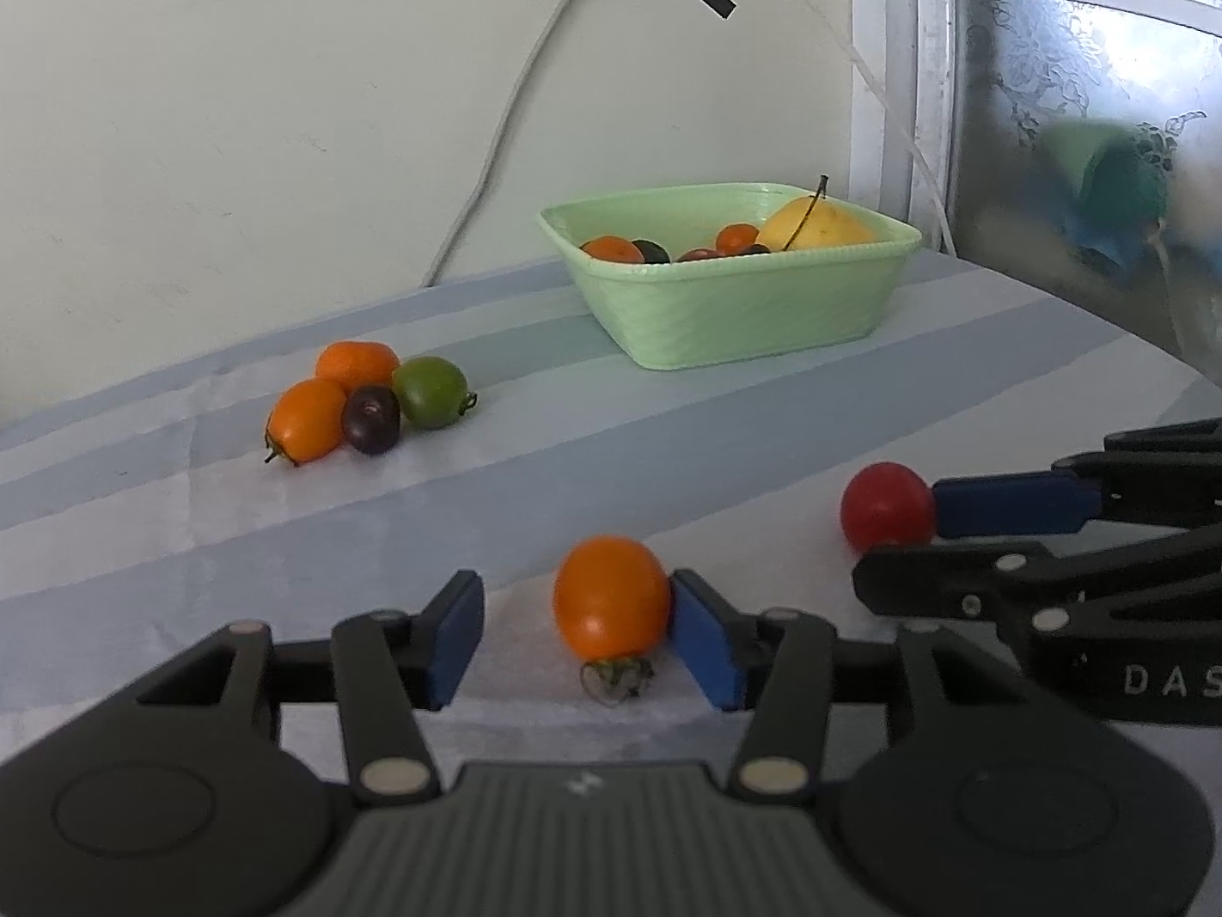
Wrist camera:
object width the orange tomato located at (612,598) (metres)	0.027
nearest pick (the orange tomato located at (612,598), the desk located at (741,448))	orange tomato
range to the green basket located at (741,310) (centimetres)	25.9
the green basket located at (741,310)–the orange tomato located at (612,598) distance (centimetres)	16.3
